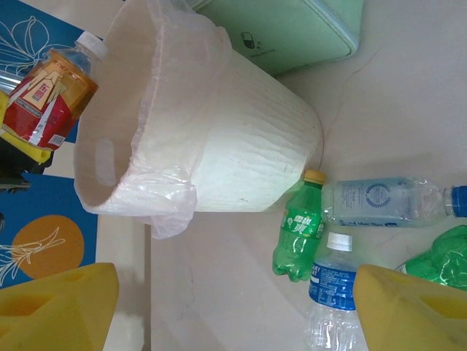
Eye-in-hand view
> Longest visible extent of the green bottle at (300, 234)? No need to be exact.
around 15 cm
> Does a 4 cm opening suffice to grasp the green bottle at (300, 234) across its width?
no
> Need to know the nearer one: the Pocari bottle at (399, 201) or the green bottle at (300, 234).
the Pocari bottle
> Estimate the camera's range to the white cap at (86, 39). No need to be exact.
around 30 cm
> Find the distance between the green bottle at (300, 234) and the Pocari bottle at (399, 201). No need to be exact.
around 13 cm
